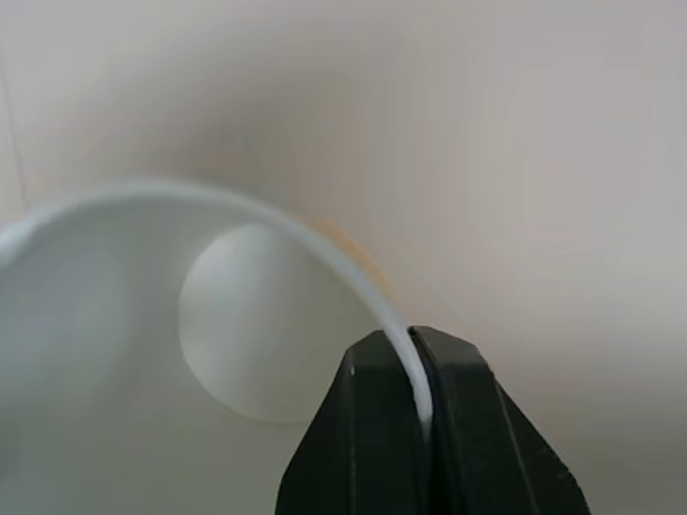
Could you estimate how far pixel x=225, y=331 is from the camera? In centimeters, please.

Depth: 14.3 cm.

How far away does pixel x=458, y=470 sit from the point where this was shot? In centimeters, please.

The camera is 6.2 cm from pixel x=458, y=470.

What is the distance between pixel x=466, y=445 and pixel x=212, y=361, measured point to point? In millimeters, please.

I get 91 mm.

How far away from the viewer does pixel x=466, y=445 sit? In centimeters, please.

That's 6.4 cm.

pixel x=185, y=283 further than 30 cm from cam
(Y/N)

N

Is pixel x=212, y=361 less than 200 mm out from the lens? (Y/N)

Y

